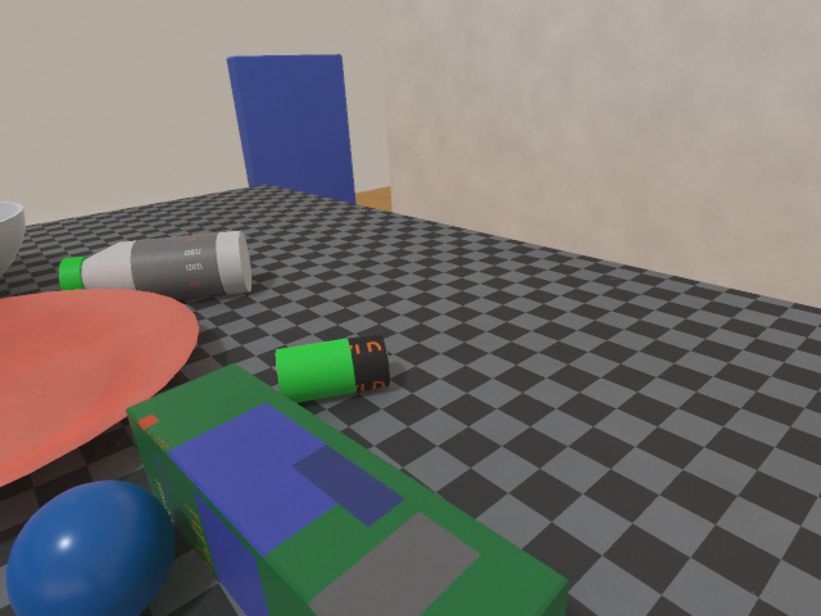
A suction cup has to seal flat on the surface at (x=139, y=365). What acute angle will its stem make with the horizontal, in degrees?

68 degrees

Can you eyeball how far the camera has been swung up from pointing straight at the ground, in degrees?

66 degrees

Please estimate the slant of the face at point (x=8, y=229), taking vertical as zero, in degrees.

10 degrees

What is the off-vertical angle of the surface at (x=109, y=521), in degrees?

54 degrees

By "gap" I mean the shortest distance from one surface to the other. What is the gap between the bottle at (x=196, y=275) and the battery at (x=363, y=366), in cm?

12.7 centimeters

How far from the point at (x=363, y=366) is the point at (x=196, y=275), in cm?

17.6 centimeters

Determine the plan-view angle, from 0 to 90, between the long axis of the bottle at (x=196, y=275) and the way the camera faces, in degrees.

81 degrees

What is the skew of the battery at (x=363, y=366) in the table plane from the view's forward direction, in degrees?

77 degrees

